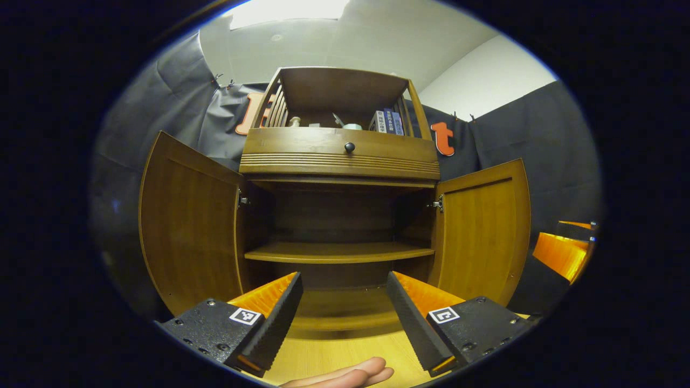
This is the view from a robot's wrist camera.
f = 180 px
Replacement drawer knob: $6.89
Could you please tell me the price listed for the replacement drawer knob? The replacement drawer knob is listed at $6.89.
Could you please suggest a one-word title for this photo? Cupboard
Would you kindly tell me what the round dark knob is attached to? The front of the wooden drawer
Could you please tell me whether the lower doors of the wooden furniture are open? Yes, both of the lower doors are open.
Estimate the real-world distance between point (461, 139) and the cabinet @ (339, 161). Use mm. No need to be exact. 1064 mm
